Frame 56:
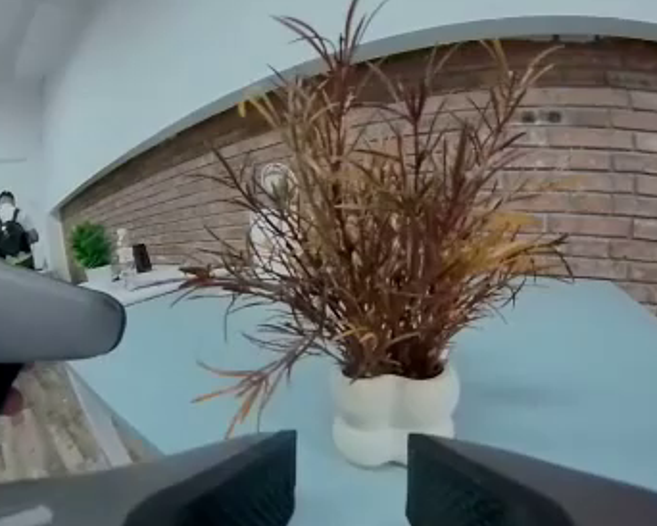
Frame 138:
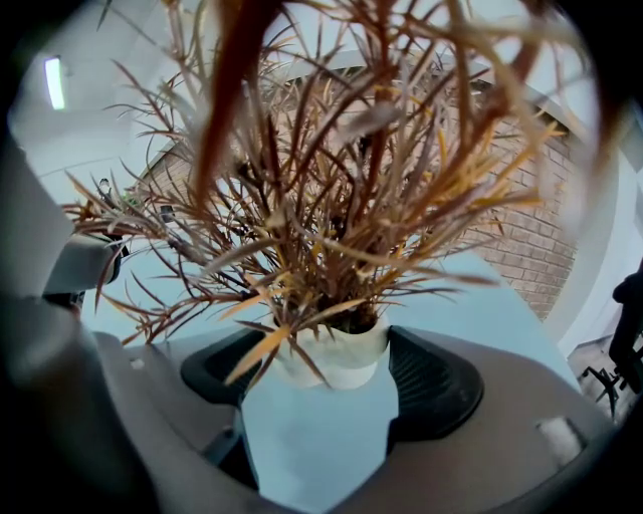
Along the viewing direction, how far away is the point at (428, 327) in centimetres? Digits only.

15.4

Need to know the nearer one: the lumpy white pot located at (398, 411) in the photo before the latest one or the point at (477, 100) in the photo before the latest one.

lumpy white pot located at (398, 411) in the photo before the latest one

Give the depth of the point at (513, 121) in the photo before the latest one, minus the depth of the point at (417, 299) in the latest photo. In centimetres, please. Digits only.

45.7

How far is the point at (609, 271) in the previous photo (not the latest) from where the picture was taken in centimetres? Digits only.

57.5

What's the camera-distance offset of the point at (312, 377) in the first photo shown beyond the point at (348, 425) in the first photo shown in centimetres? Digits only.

13.7

